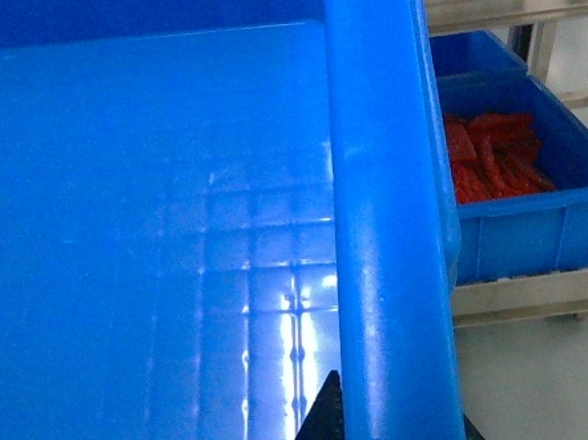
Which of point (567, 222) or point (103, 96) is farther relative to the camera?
point (567, 222)

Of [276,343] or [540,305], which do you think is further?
[540,305]

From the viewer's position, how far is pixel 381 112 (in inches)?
3.44

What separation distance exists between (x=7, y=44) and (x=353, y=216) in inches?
11.82

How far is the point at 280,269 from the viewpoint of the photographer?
0.240 meters

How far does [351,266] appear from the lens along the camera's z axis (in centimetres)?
7.8

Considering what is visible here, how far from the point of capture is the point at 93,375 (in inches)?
9.62

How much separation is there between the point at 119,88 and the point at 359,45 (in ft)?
0.758

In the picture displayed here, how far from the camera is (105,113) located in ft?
0.958

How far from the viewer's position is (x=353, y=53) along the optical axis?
94mm

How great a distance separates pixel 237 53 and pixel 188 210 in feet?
0.302

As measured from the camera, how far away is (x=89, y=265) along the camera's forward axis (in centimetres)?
26.3

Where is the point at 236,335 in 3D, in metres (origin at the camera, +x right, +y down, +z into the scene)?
(-0.025, 0.051, 0.236)

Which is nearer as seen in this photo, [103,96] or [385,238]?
[385,238]

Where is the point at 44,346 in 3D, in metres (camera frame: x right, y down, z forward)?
(-0.114, 0.059, 0.250)

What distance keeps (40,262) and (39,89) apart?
0.321 ft

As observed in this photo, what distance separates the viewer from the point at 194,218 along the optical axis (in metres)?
0.264

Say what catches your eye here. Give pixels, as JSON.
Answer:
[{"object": "blue bin", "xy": [528, 202]}]
